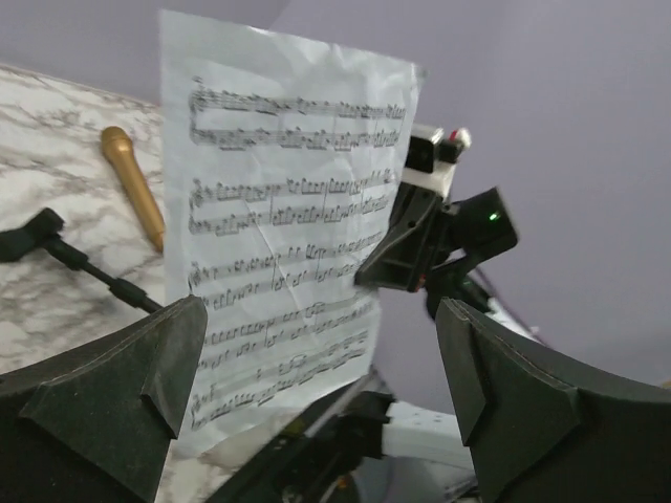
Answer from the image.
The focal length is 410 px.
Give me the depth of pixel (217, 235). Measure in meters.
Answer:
roughly 0.25 m
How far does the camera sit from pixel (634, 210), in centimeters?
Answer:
roughly 68 cm
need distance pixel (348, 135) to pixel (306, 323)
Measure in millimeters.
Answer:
roughly 151 mm
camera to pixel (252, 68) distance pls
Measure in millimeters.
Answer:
roughly 213 mm
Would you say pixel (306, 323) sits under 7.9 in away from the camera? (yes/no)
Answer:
no
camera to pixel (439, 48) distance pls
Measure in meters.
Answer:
roughly 0.77 m
